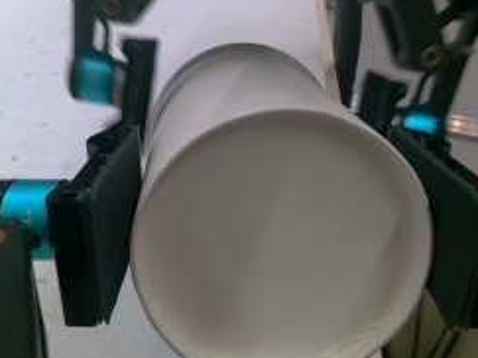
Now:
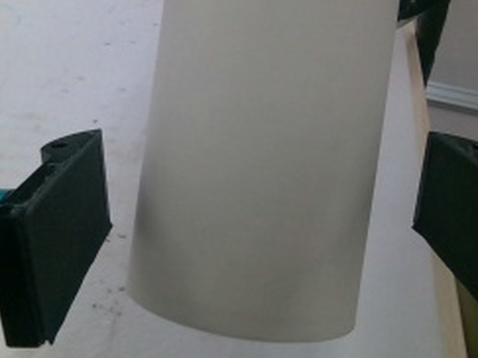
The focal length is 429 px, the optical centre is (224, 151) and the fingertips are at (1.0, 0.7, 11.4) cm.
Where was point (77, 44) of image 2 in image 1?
out of view
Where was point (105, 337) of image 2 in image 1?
out of view
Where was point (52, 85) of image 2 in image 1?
out of view
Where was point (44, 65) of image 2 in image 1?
out of view
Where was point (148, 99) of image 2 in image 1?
[71, 133]
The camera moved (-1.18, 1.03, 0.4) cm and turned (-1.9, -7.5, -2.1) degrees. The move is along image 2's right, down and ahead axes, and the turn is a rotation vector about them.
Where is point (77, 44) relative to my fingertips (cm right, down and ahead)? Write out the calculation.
In image 1: out of view, so can't triangulate
Estimated depth: about 32.0 cm
Right of the camera = (x - centre x) * depth / focal length = (77 - 224) * 32.0 / 429 = -11.0 cm
Down from the camera = (y - centre y) * depth / focal length = (44 - 151) * 32.0 / 429 = -8.0 cm
Offset = (right, down, depth) - fingertips = (-11.0, -8.0, 32.0) - (1.0, 0.7, 11.4) = (-12.0, -8.7, 20.6) cm
Between the fingers? no
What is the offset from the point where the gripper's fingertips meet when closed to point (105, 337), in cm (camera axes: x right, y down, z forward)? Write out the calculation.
In image 1: out of view, so can't triangulate
Estimated depth: about 18.4 cm
Right of the camera = (x - centre x) * depth / focal length = (105 - 224) * 18.4 / 429 = -5.1 cm
Down from the camera = (y - centre y) * depth / focal length = (337 - 151) * 18.4 / 429 = 8.0 cm
Offset = (right, down, depth) - fingertips = (-5.1, 8.0, 18.4) - (1.0, 0.7, 11.4) = (-6.1, 7.3, 7.0) cm
Between the fingers? no
